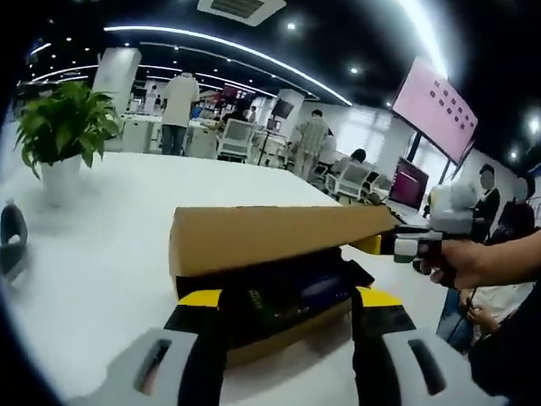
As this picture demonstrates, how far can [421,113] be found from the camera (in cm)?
60.0

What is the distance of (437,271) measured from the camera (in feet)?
0.557

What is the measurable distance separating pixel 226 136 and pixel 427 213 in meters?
2.613

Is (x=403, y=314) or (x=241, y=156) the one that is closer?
(x=403, y=314)

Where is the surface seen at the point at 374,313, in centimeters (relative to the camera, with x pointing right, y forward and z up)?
(4.9, 7.1, -5.4)

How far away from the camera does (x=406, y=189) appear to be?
793mm

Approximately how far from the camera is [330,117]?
5.499 meters

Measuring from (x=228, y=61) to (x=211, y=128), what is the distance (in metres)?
3.195

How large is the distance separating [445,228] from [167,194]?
2.149 ft

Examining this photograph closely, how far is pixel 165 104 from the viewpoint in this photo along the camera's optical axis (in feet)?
6.744

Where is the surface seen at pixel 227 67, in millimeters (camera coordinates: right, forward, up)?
(-1459, 4795, 4251)

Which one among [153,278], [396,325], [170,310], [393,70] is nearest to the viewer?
[396,325]

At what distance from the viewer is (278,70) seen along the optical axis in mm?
4505

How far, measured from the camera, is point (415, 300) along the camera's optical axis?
349 millimetres

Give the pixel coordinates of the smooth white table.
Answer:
(95,258)

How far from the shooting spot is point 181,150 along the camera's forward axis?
8.750 ft

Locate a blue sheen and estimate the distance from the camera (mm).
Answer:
[298, 294], 250 mm

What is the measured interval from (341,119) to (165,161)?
18.451ft

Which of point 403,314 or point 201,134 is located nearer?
point 403,314
